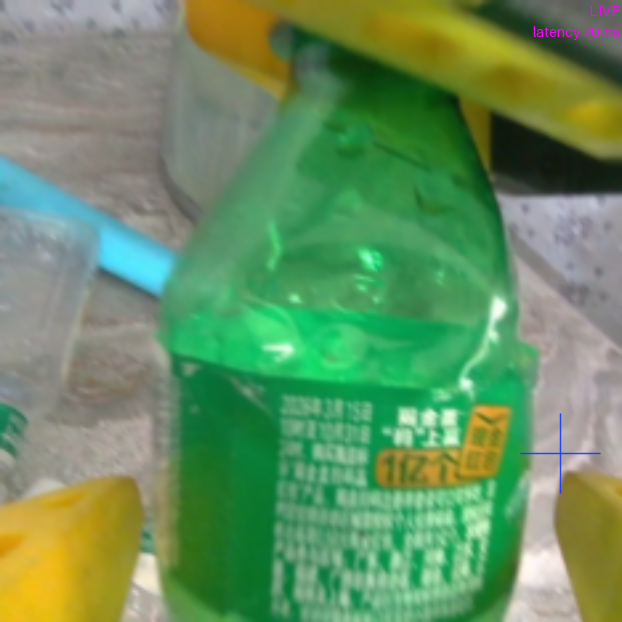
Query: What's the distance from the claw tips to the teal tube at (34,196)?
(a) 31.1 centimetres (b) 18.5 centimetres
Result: a
